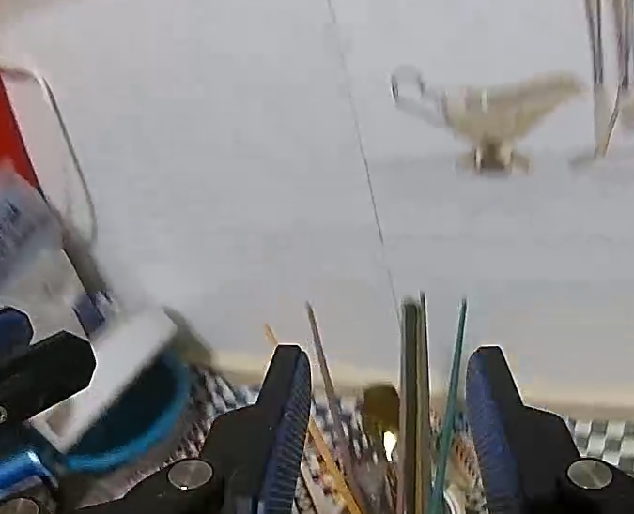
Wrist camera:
From this vantage point, how far off is pixel (531, 0) in centimetres? Format: JSON
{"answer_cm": 32.2}
Quick check: how far is pixel (378, 394) from pixel (515, 121) in centimetres? Format: JSON
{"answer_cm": 20.8}
Answer this for the image: pixel (131, 370) closer to the camera than pixel (515, 121)? Format: JSON
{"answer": false}
Calculate the distance from pixel (558, 20) to pixel (131, 370). Give it in centimetres. Format: JSON
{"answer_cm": 44.2}
